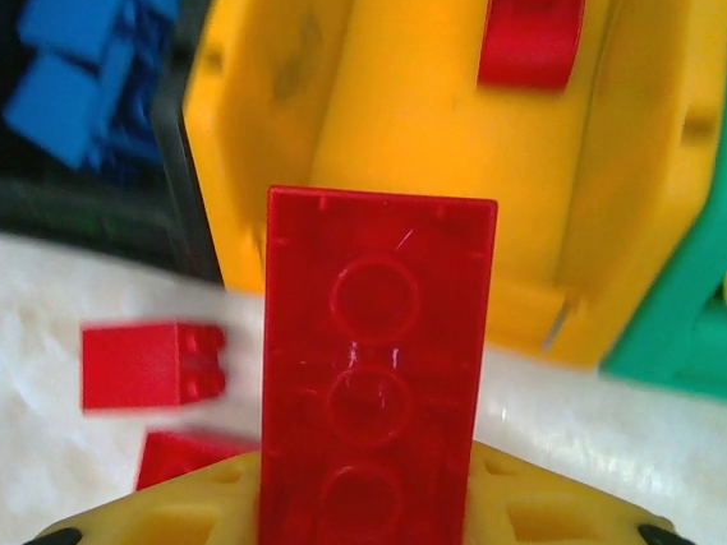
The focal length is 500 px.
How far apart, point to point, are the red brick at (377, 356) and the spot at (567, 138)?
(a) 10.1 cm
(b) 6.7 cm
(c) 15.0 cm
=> c
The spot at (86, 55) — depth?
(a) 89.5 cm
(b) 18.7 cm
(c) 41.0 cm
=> b
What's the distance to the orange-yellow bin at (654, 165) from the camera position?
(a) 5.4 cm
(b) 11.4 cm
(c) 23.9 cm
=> b
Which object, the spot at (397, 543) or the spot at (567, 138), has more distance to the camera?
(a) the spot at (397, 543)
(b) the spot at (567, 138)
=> b
